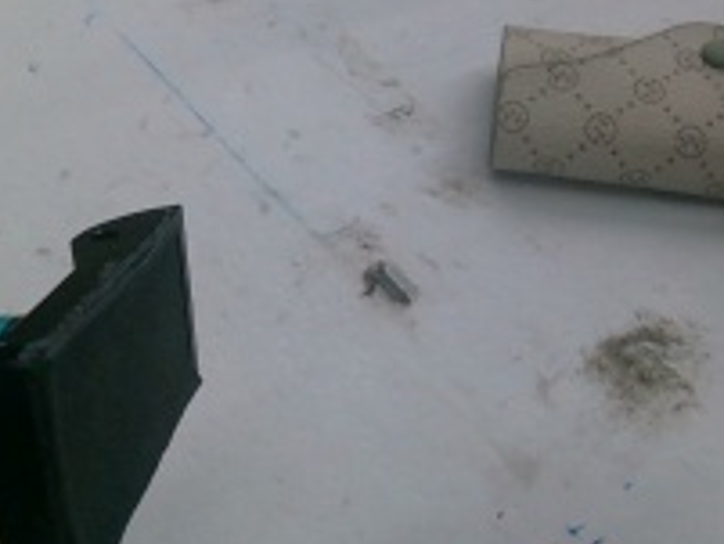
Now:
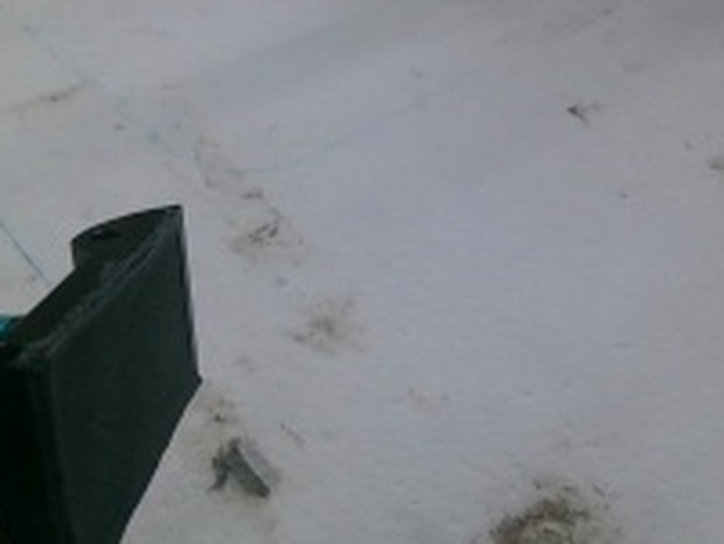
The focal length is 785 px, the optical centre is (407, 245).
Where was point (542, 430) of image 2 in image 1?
[642, 277]
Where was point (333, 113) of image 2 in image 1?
[458, 24]
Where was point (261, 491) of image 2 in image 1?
[404, 300]
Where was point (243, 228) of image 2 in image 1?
[382, 108]
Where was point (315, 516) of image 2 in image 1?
[449, 322]
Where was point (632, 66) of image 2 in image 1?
out of view
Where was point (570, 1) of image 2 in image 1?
out of view
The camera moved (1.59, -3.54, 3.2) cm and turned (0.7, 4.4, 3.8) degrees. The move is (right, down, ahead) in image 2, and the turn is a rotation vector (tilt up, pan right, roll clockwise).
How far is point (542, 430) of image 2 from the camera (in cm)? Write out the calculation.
Match in image 1: (642, 277)
Lens distortion: small
Without the rotation = (642, 277) rotated by (-0.7, -4.4, -3.8) degrees = (580, 273)
Parallax in y = 273 - 430 = -157 px
Pixels from centre = 273 - 245 = 28 px
Depth = (focal length * move down - pixels from centre * move ahead) / parallax = (785 * (-3.54) - 28 * 3.2) / (-157) = (-2778.9 - 89.6) / (-157) = -2868.5 / (-157) = 18.3 cm
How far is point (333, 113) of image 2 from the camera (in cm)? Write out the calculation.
Match in image 1: (458, 24)
Lens distortion: small
Without the rotation = (458, 24) rotated by (-0.7, -4.4, -3.8) degrees = (383, 34)
Parallax in y = 34 - 113 = -79 px
Pixels from centre = 34 - 245 = -211 px
Depth = (focal length * move down - pixels from centre * move ahead) / parallax = (785 * (-3.54) - (-211) * 3.2) / (-79) = (-2778.9 - (-675.2)) / (-79) = -2103.7 / (-79) = 26.6 cm
